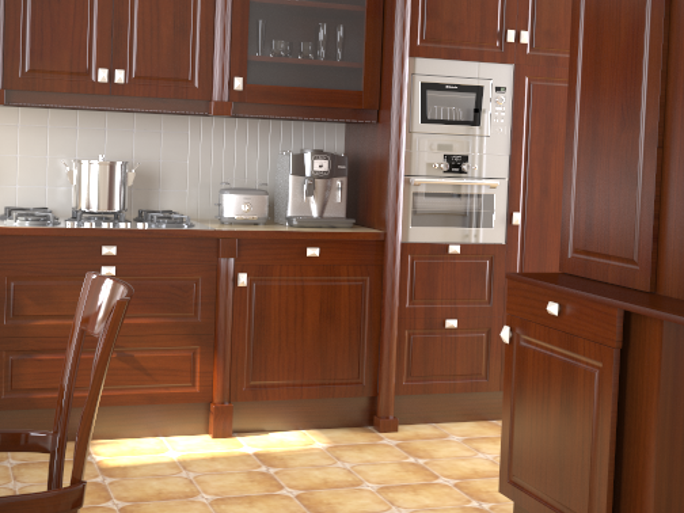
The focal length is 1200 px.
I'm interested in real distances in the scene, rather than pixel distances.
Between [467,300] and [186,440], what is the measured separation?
129cm

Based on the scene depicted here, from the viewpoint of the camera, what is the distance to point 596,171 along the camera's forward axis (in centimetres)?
341

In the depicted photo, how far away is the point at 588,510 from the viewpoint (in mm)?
3124

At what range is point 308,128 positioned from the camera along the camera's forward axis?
536 cm

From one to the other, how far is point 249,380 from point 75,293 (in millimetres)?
760

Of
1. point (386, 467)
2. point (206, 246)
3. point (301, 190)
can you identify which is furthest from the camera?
point (301, 190)

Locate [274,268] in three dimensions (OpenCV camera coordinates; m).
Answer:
(-0.26, 0.04, 4.77)

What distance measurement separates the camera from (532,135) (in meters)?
5.07

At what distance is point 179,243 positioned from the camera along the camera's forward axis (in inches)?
183

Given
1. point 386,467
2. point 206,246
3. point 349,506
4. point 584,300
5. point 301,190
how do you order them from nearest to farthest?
point 584,300, point 349,506, point 386,467, point 206,246, point 301,190

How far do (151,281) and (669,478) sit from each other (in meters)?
2.32

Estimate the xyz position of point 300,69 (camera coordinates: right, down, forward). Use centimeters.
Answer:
(-17, -76, 485)

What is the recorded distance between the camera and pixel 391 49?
15.9 feet

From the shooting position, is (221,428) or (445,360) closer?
(221,428)

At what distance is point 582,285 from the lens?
10.8ft

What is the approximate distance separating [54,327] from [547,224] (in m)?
2.08

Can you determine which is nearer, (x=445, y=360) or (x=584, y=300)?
(x=584, y=300)

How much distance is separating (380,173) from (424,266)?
0.43 meters

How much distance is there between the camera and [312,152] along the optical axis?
16.4 feet

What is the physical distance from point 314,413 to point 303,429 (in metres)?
0.08

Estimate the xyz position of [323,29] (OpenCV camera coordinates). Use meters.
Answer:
(-0.07, -0.93, 4.86)

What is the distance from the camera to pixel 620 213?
3281 mm

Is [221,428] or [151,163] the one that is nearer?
[221,428]
